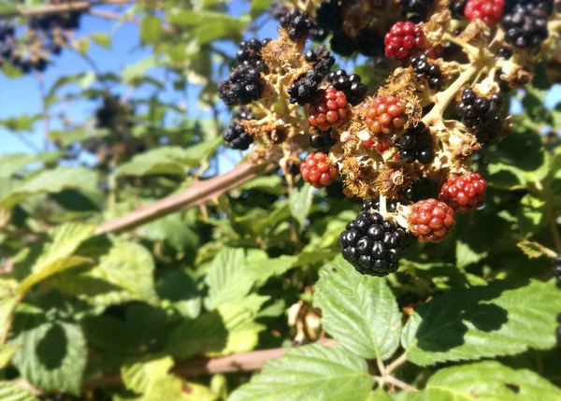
* **closer to camera (the green leaf at (114, 278) vs the red berry at (464, 192)):** The red berry
* **the blackberry at (374, 244)_width:** 18 mm
* **the branch at (186, 197) span across:** 7 mm
* **the red berry at (464, 192) max extent:** 14 mm
* **proximity winner the branch at (186, 197) vs the blackberry at (374, 244):** The blackberry
